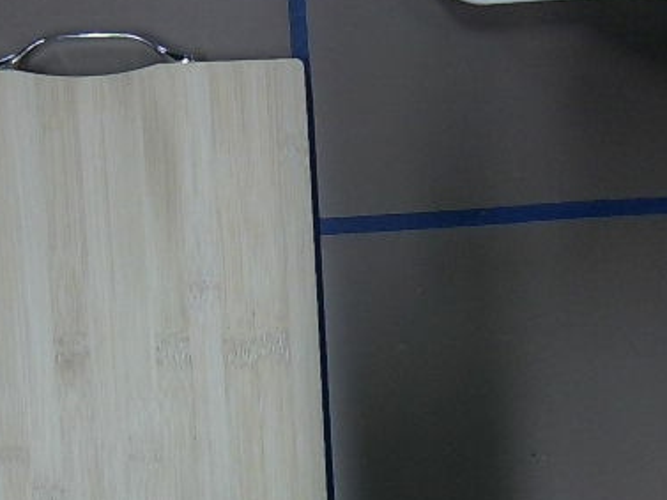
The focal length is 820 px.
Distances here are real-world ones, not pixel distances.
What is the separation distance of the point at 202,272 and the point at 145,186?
0.058m

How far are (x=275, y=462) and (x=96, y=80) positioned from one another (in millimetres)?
242

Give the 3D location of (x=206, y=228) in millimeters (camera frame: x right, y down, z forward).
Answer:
(-73, -12, 473)

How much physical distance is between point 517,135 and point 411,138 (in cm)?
6.2

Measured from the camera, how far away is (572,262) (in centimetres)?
48.1

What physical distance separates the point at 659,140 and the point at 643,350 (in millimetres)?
124

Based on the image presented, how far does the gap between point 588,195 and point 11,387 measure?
0.353m

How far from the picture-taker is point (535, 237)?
1.578 feet

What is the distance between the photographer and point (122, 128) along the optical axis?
470mm

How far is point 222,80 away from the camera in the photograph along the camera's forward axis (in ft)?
1.545

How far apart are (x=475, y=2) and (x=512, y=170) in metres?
0.097

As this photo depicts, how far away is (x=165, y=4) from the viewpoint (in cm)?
47.3

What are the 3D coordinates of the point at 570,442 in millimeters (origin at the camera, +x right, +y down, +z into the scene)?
(143, 116, 486)

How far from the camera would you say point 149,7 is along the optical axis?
473 millimetres

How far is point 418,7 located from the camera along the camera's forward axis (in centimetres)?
47.6

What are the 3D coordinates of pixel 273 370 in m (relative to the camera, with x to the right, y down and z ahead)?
(-0.035, 0.070, 0.477)

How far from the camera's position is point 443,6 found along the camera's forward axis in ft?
1.563

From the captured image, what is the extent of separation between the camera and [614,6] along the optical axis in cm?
47.8
